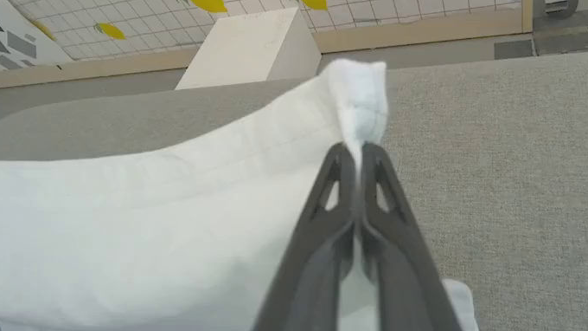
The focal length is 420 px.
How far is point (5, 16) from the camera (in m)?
1.16
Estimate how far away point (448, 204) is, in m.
0.26
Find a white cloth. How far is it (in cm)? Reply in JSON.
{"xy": [101, 319], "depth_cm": 16.1}
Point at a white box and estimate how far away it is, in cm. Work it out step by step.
Pixel: (258, 46)
Edges: (198, 51), (315, 41)
Apparent size = √((315 − 198)² + (51 − 41)²) = 117 px
Physical size ≈ 26.1 cm
Distance = focal length × physical size / apparent size = 420 × 26.1 / 117 = 93.7 cm
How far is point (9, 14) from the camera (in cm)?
115.2
